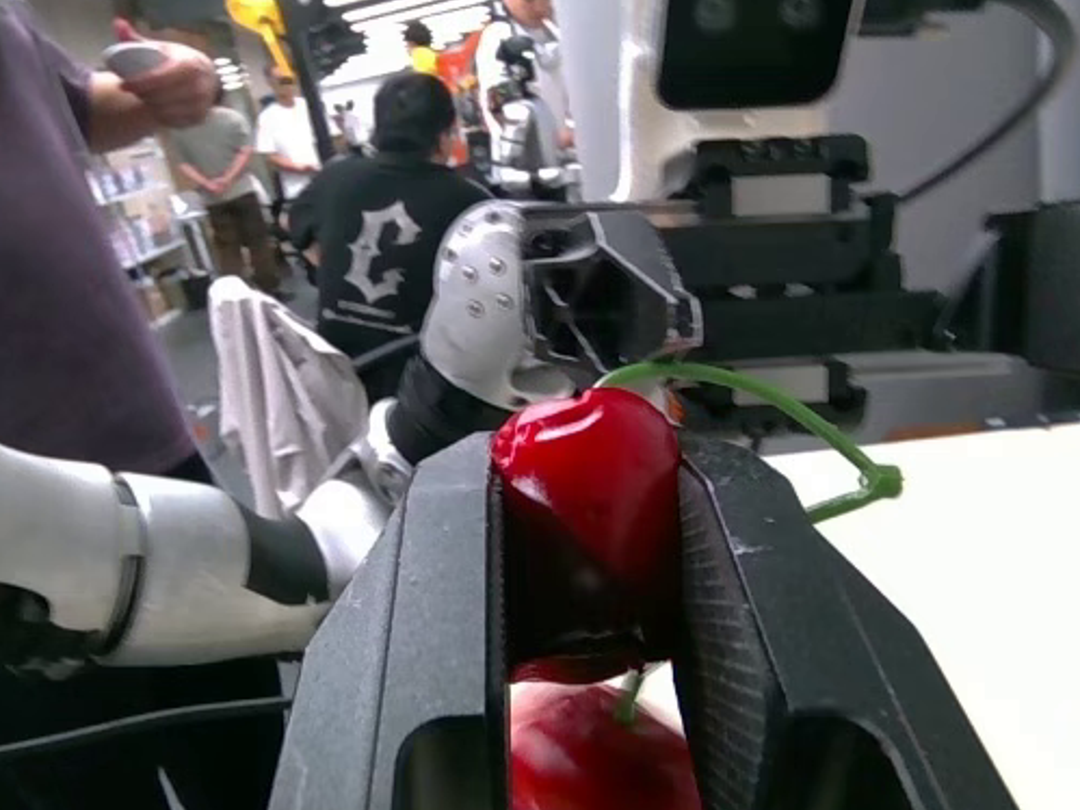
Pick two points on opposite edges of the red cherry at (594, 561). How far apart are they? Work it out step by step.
Physical size ≈ 2.8 cm
Edge pixels: (580, 396), (604, 677)
Size in the image = √((604 - 580)² + (677 - 396)²) = 282 px
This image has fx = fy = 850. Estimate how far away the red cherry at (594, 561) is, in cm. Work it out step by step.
Depth = focal length × physical size / size in the image = 850 × 2.8 / 282 = 8.4 cm
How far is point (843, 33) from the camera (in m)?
0.164
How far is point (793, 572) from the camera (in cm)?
6.7
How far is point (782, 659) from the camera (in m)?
0.061
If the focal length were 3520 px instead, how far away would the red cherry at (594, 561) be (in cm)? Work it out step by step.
Depth = focal length × physical size / size in the image = 3520 × 2.8 / 282 = 35.0 cm
